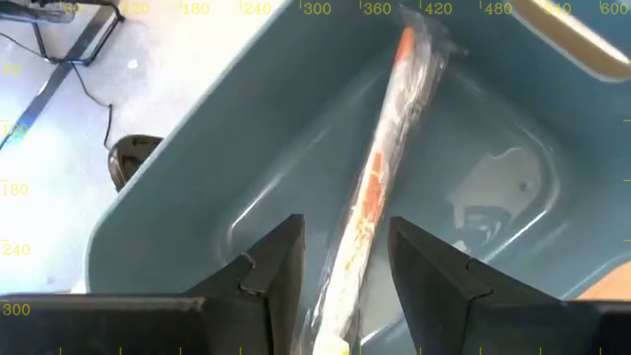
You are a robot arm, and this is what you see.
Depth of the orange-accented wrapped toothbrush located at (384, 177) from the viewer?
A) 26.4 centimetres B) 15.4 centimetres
B
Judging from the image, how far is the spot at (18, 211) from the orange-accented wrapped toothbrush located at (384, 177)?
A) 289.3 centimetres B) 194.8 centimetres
B
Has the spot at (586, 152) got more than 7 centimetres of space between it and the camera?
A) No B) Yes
B
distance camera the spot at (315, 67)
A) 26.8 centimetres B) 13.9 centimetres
B
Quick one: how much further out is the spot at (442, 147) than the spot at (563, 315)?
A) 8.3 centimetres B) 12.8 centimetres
B
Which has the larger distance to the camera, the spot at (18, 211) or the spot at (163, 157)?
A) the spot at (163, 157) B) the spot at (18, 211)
B
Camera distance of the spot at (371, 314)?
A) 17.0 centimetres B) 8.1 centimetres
A
